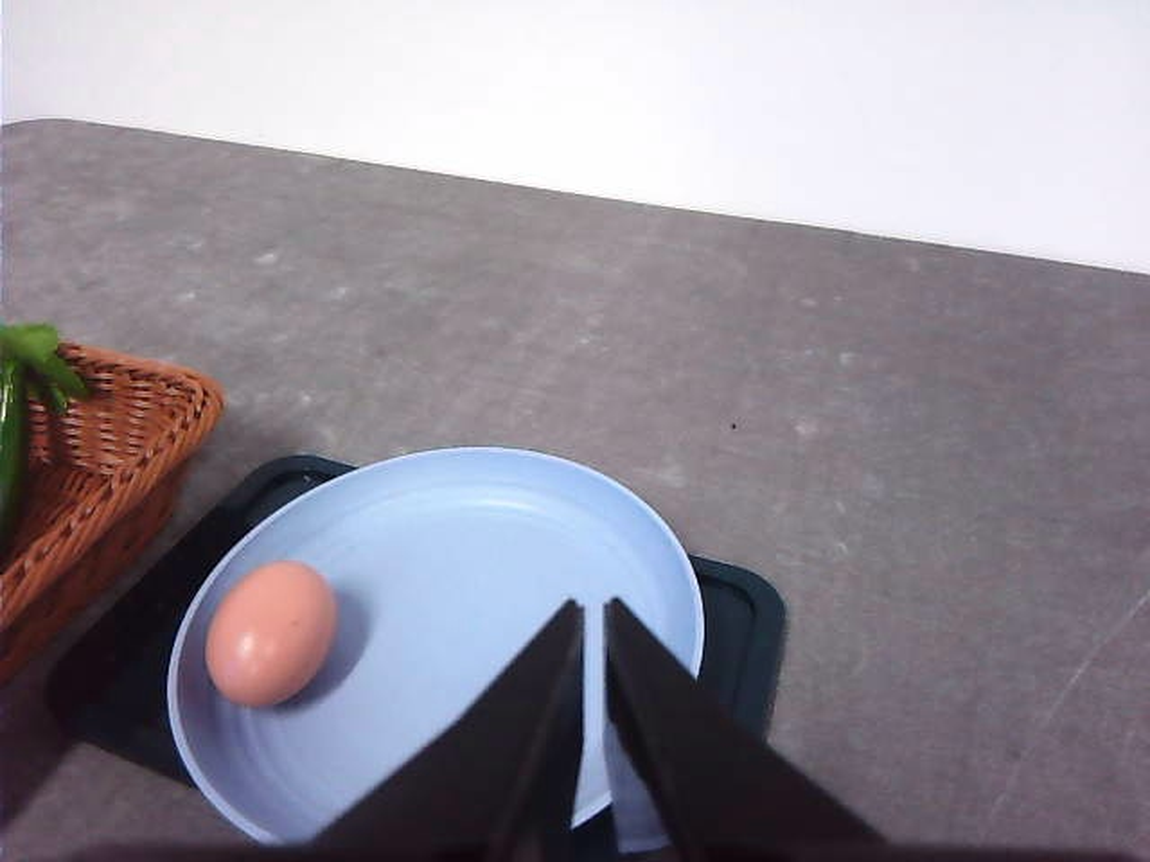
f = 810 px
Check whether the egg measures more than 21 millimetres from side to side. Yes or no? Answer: Yes
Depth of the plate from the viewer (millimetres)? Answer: 369
